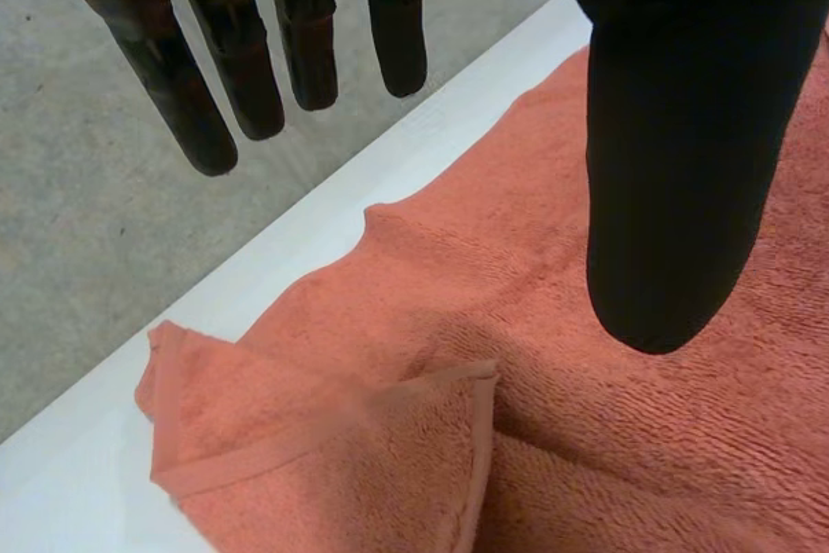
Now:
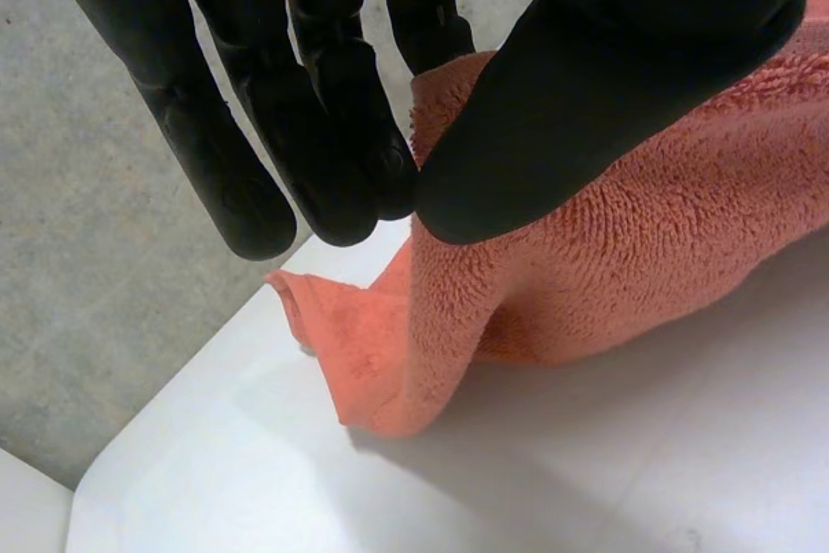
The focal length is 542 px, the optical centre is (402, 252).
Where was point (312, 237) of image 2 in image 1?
[207, 277]
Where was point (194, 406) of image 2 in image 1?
[30, 463]
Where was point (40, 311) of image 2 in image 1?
out of view
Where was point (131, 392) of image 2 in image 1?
out of view
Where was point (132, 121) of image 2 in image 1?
[9, 140]
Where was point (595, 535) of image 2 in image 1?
out of view
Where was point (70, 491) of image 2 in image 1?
out of view
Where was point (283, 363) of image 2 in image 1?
[120, 432]
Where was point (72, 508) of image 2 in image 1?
out of view
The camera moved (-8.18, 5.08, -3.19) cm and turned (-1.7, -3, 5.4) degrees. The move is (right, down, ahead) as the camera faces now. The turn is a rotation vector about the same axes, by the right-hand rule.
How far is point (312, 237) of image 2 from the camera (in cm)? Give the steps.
In image 1: (207, 277)
Lens distortion: small
With the camera's turn undone = (207, 277) rotated by (1.7, 3, -5.4) degrees = (241, 277)
Disparity in x = 241 - 312 = -71 px
Pixels from centre = 241 - 402 = -161 px
Depth = (focal length * move right - pixels from centre * move ahead) / disparity = (542 * (-8.18) - (-161) * (-3.19)) / (-71) = (-4433.56 - 513.59) / (-71) = -4947.15 / (-71) = 69.7 cm
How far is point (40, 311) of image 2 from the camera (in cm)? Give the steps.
In image 1: out of view, so can't triangulate
Estimated depth ≈ 56.9 cm
